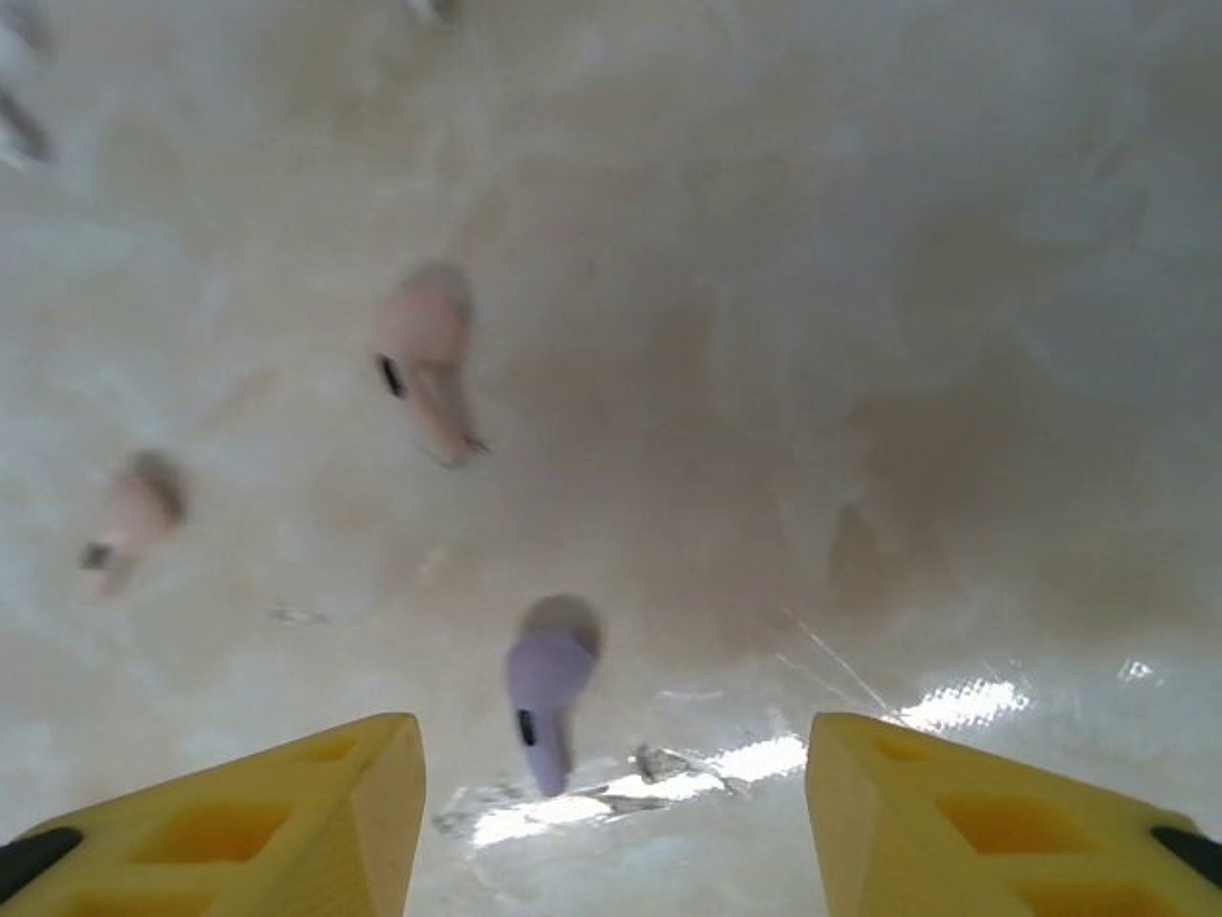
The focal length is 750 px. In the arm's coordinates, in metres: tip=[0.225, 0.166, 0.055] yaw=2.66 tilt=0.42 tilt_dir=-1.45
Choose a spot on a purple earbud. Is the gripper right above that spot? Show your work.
Purple earbud: pixel (548, 667)
Going straight down, the gripper lands at: (676, 630)
Error right in the picture ≈ -0.022 m
Error up in the picture ≈ -0.006 m
Picture right, in the arm's axes = (cos(yaw), sin(yaw)) = (cos(2.66), sin(2.66)) = (-0.886, 0.463)
Picture up, in the arm's axes = (-sin(yaw), cos(yaw)) = (-0.463, -0.886)
Move = error right × picture right + error up × picture up = -0.022 × (-0.886, 0.463) + (-0.006) × (-0.463, -0.886) = (0.022, -0.005) m
Target = tip + move = (0.225, 0.166) + (0.022, -0.005) = (0.247, 0.161) m
Length of the move = √(0.022² + (-0.005)²) = 0.023 m
Lined up (within 0.02 m)? 0.023 ≥ 0.02, so no
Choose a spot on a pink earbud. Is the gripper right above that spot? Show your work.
Pink earbud: pixel (422, 325)
Going straight down, the gripper lands at: (676, 630)
Error right in the picture ≈ -0.045 m
Error up in the picture ≈ 0.056 m
Picture right, in the arm's axes = (cos(yaw), sin(yaw)) = (cos(2.66), sin(2.66)) = (-0.886, 0.463)
Picture up, in the arm's axes = (-sin(yaw), cos(yaw)) = (-0.463, -0.886)
Move = error right × picture right + error up × picture up = -0.045 × (-0.886, 0.463) + 0.056 × (-0.463, -0.886) = (0.014, -0.070) m
Target = tip + move = (0.225, 0.166) + (0.014, -0.070) = (0.239, 0.096) m
Length of the move = √(0.014² + (-0.070)²) = 0.071 m
Lined up (within 0.02 m)? 0.071 ≥ 0.02, so no
